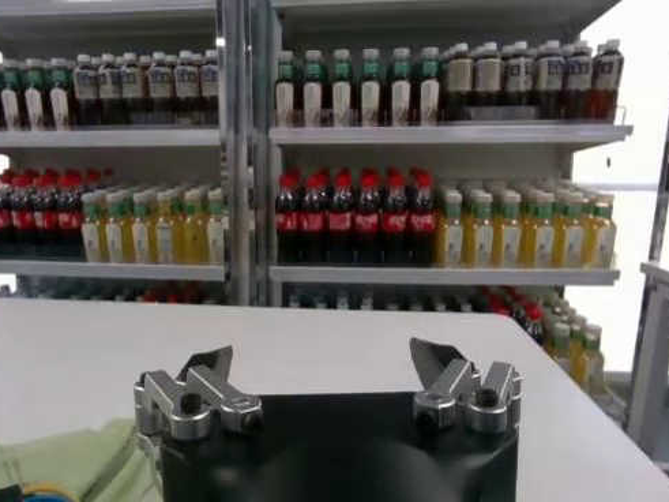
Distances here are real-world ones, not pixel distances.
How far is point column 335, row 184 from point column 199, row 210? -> Estimated: 38 centimetres.
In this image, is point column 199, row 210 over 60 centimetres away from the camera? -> yes
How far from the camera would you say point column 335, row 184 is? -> Looks like 119 centimetres.
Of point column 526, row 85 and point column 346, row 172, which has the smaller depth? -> Point column 526, row 85 is closer.
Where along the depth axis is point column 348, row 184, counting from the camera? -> Looks like 118 centimetres.
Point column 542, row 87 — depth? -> That's 111 centimetres.
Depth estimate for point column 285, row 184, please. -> 116 centimetres or so.
